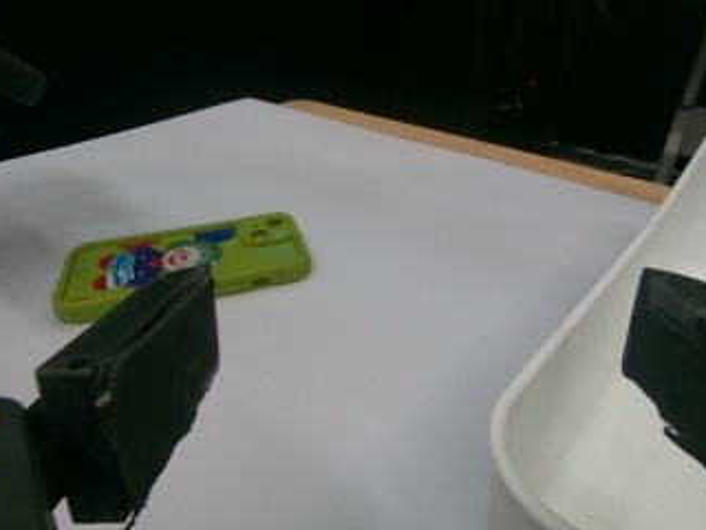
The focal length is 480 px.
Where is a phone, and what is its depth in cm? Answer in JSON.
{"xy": [250, 248], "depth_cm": 32.1}
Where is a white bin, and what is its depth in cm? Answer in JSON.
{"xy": [592, 469], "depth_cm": 19.2}
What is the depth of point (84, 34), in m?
1.00
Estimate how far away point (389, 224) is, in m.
0.37
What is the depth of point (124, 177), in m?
0.45
